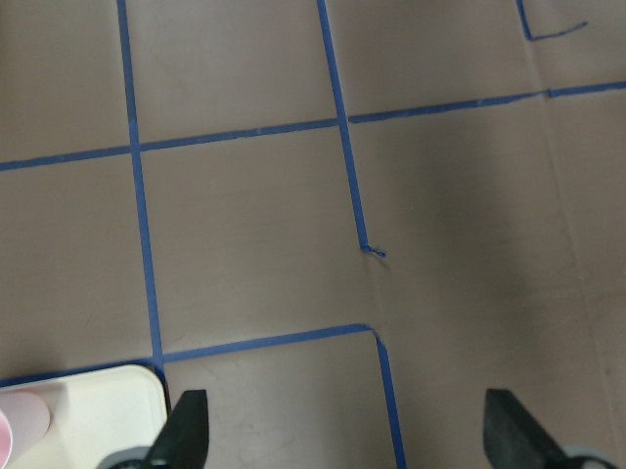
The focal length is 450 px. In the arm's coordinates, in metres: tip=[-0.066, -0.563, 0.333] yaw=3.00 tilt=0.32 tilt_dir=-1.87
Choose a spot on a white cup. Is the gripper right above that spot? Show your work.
White cup: at (24, 414)
Going straight down, the gripper lands at: (315, 351)
Gap right in the picture ~ -0.277 m
Gap up in the picture ~ -0.052 m
Picture right, in the arm's axes = (cos(yaw), sin(yaw)) = (cos(3.00), sin(3.00)) = (-0.990, 0.141)
Picture up, in the arm's axes = (-sin(yaw), cos(yaw)) = (-0.141, -0.990)
Move = gap right * picture right + gap up * picture up = -0.277 * (-0.990, 0.141) + (-0.052) * (-0.141, -0.990) = (0.282, 0.012) m
Goal = tip + move = (-0.066, -0.563) + (0.282, 0.012) = (0.216, -0.551) m
Distance to move = sqrt(0.282**2 + 0.012**2) = 0.282 m
Lined up (within 0.02 m)? 0.282 >= 0.02, so no
